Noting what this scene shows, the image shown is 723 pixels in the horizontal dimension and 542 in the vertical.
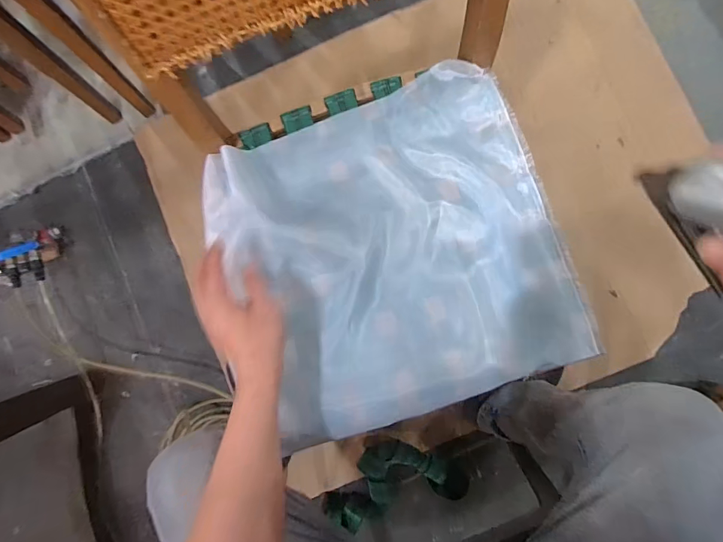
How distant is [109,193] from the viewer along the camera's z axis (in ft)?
3.576

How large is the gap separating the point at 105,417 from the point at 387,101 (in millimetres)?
998

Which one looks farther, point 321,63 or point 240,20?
point 321,63

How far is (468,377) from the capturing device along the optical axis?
0.551 meters

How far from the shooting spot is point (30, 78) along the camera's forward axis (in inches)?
41.63

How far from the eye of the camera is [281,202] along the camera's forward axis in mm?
594

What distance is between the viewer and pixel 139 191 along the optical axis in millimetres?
1074

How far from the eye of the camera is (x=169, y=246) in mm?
1072

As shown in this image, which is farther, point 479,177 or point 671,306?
point 671,306

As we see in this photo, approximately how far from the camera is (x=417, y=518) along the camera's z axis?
96.1cm

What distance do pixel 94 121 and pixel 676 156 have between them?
56.30 inches

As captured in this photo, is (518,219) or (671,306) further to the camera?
(671,306)

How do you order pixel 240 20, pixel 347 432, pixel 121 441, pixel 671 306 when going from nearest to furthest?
pixel 240 20 < pixel 347 432 < pixel 671 306 < pixel 121 441

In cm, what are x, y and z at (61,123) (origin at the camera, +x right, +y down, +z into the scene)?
(-79.6, -39.2, 112.0)

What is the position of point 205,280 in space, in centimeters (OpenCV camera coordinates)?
(-17.7, 1.1, 47.8)

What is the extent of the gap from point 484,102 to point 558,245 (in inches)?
8.87

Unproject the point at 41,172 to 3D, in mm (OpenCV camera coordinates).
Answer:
(-861, -265, 1134)

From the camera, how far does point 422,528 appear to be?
3.133 ft

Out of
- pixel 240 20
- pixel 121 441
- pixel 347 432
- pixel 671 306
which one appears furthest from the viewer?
pixel 121 441

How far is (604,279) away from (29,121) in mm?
1505

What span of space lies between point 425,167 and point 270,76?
2.172 ft

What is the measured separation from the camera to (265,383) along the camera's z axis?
453 millimetres

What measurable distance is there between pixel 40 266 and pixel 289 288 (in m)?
0.755
